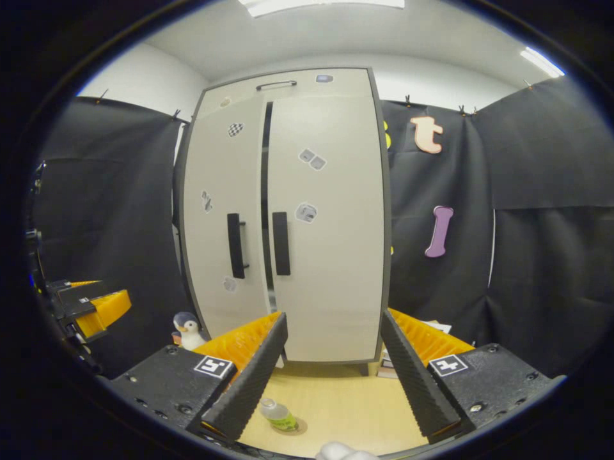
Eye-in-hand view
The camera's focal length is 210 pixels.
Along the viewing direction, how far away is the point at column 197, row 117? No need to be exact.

44 cm.

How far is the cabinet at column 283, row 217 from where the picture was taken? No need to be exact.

Looks like 42 cm.

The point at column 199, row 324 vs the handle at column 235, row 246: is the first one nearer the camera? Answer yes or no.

no

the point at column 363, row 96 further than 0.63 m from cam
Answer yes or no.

no

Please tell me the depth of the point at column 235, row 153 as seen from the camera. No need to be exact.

It's roughly 43 cm from the lens.

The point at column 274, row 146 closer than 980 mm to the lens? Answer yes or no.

yes

